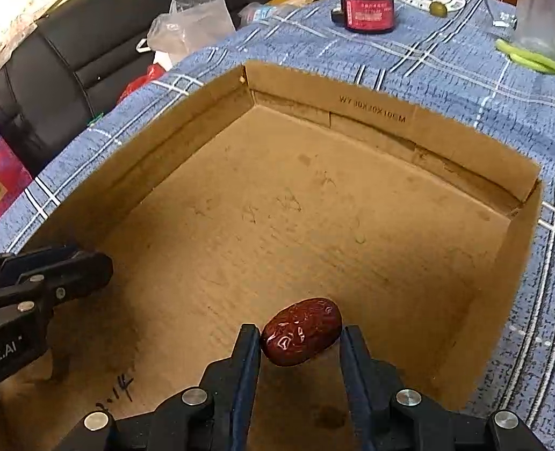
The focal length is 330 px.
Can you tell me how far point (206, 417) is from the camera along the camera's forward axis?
0.07 m

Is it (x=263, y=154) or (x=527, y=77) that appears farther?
(x=527, y=77)

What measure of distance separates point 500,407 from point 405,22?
1.263 feet

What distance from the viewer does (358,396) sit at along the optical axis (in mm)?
78

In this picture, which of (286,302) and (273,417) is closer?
(273,417)

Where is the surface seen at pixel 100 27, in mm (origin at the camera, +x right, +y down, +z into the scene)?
(-534, -598, 750)

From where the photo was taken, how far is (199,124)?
213 mm

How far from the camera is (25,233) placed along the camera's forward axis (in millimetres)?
203

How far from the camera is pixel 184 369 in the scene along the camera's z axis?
5.18 inches

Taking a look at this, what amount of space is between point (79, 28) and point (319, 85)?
95.9cm

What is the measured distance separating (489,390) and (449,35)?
350 mm

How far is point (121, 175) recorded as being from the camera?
7.37 inches

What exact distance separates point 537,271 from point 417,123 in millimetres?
100

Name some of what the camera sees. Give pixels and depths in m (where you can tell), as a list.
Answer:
- glossy red date [302, 332]: 0.111 m
- dark jar [367, 9]: 0.277 m
- box [302, 199]: 0.177 m
- glass pitcher [552, 3]

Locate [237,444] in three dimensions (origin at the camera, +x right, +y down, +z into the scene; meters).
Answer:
(-0.010, 0.050, 0.063)

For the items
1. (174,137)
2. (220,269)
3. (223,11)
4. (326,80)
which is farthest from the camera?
(223,11)

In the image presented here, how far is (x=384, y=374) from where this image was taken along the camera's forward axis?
8.3cm

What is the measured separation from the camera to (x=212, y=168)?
0.21 metres
